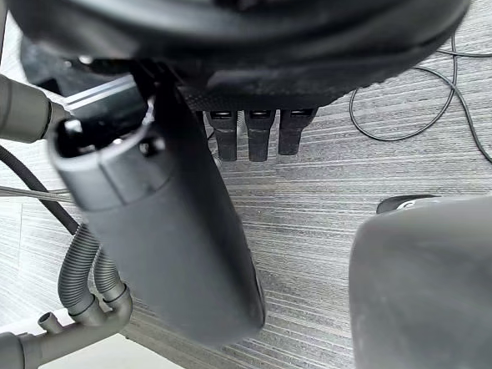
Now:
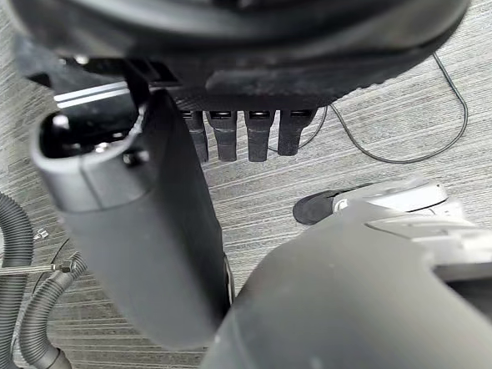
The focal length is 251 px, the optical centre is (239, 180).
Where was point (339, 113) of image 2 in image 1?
[468, 106]
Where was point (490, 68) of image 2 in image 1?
out of view
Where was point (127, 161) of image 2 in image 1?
moved
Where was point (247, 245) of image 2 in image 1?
[313, 232]
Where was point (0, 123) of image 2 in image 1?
hidden
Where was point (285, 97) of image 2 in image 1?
on the gripper
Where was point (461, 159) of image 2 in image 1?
out of view
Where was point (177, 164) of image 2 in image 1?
on the gripper
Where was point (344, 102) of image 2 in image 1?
[478, 94]
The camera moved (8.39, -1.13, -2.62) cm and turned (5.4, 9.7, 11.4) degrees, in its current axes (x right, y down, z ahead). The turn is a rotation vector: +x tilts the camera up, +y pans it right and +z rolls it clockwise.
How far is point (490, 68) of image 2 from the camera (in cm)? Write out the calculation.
Match in image 1: out of view, so can't triangulate
Estimated depth: about 46.4 cm
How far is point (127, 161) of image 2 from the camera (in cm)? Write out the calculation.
Match in image 1: it moved, so can't triangulate
Estimated depth: about 4.8 cm
